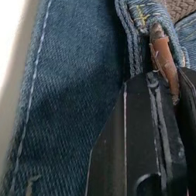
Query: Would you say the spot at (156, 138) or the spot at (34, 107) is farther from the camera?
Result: The spot at (34, 107).
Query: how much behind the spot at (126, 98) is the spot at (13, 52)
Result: 2.1cm.
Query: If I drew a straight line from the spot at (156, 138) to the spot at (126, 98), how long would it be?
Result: 1.4cm.
